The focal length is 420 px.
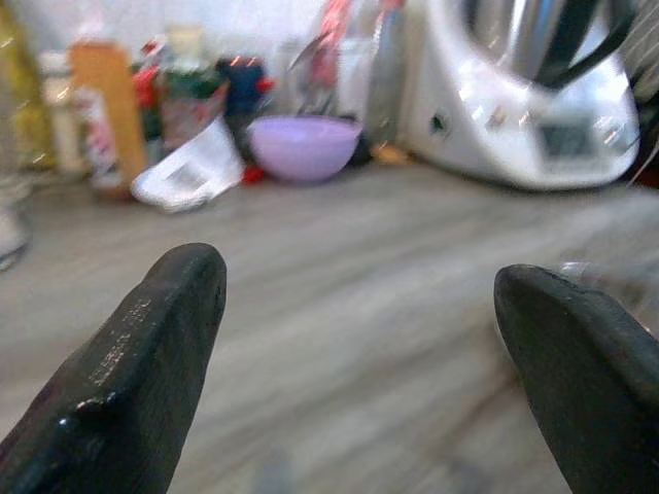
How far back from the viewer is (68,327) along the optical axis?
254mm

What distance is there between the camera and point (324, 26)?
1.985 feet

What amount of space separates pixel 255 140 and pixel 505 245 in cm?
29.9

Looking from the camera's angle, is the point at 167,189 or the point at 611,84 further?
the point at 611,84

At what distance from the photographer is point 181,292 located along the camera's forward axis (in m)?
0.075

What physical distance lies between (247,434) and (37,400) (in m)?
0.152

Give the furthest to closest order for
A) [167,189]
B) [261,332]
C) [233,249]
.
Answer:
[167,189] → [233,249] → [261,332]

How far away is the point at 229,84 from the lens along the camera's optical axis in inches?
21.49

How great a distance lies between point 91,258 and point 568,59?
1.896 feet

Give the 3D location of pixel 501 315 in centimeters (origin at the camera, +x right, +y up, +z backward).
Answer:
(4.1, -1.7, -10.2)

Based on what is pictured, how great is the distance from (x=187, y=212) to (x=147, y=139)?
0.118 metres

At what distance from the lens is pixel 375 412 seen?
20.9 cm

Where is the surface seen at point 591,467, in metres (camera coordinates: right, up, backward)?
(0.042, -0.036, -0.068)

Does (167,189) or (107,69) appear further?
(167,189)

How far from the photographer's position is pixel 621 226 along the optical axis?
45.7cm

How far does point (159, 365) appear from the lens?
2.53 inches

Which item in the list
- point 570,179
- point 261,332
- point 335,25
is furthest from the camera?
point 335,25

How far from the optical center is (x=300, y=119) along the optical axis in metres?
0.574

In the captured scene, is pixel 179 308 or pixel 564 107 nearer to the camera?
pixel 179 308

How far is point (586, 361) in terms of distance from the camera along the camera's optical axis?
69 mm

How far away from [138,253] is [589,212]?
48.9 centimetres

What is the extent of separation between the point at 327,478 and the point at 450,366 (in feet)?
0.326

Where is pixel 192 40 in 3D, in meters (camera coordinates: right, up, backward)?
(-0.184, 0.267, -0.537)
